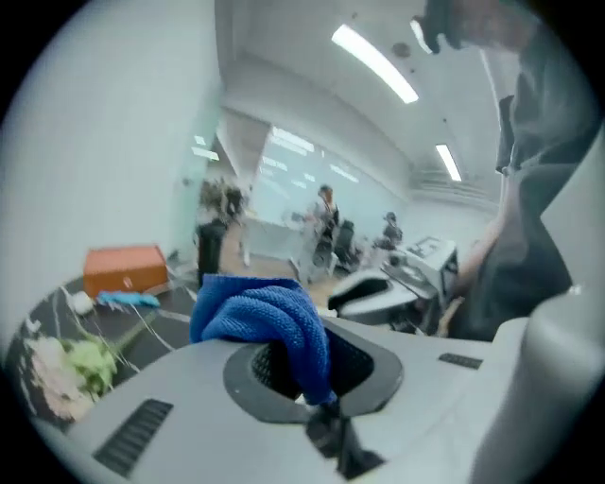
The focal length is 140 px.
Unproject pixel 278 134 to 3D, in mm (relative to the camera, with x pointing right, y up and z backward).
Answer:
(-482, 1990, -2198)

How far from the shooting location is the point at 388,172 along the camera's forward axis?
3.072 meters

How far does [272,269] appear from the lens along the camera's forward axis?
2.348 metres

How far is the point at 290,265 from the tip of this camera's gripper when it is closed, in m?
2.693

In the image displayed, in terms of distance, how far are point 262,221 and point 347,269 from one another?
218.2 centimetres

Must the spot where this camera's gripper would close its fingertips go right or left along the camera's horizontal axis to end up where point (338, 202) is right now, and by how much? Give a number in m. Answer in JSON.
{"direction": "right", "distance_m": 0.738}

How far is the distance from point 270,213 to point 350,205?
1781 millimetres

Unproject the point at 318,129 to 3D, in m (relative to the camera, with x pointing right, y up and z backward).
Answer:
(0.248, 2.157, -2.266)

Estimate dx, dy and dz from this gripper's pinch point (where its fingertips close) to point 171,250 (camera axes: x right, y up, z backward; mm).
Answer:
(-1812, -42, -1405)

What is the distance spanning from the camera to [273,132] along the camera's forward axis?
7.078 feet

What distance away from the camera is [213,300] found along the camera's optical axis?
7.8cm

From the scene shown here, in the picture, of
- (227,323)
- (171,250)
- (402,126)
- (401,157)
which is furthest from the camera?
(401,157)

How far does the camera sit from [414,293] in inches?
5.79

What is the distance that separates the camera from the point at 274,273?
2.230 metres

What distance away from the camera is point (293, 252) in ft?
9.106

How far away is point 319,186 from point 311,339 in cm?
298.8

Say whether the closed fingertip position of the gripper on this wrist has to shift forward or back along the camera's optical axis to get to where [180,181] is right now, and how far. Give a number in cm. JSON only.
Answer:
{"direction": "forward", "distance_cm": 126.3}

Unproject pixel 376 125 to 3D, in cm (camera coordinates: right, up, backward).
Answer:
(154.8, 256.9, -235.6)

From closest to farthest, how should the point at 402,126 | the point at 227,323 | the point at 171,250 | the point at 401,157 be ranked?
the point at 227,323 < the point at 171,250 < the point at 402,126 < the point at 401,157

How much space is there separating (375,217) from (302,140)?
2511mm

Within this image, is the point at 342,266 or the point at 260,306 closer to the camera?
the point at 260,306

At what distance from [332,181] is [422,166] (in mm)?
2740

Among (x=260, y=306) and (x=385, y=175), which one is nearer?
(x=260, y=306)

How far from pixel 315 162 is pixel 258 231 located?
68.48 inches

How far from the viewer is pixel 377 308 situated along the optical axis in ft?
0.456

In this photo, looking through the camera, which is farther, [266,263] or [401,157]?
[401,157]

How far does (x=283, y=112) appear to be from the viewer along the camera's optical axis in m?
1.969
